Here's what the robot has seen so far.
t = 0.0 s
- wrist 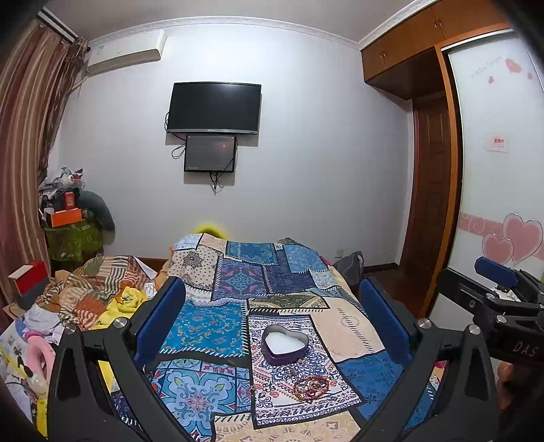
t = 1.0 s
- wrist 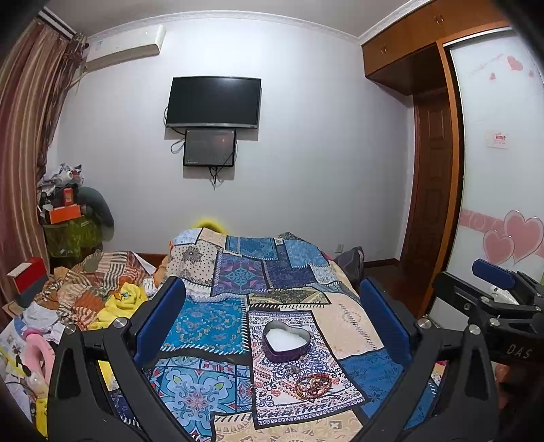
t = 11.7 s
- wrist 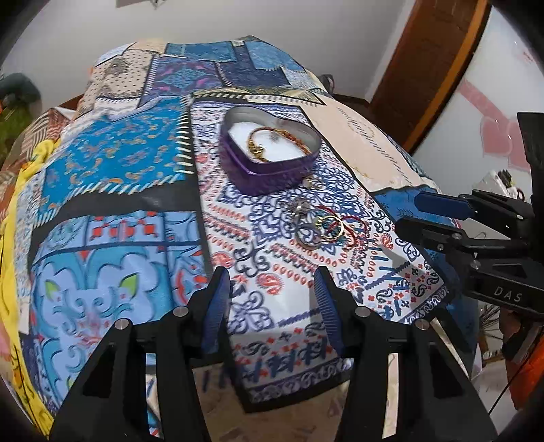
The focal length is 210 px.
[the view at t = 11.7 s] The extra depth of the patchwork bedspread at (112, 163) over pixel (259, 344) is 2.3 inches.
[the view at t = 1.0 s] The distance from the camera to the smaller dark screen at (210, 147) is 57.5 inches.
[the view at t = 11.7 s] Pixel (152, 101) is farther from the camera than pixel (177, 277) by 7.4 inches.
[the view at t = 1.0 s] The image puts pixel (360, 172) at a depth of 72.3 inches.
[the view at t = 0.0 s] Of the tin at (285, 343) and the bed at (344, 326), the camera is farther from the bed.
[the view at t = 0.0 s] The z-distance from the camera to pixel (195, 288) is 27.3 inches.
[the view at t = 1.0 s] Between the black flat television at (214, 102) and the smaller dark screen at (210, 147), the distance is 14.5 inches.
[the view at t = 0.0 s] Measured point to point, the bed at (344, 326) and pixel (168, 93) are 76.3 inches apart.
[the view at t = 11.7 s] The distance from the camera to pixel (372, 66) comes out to 58.4 inches.
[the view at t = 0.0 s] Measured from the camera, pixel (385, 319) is 3.1 inches away.
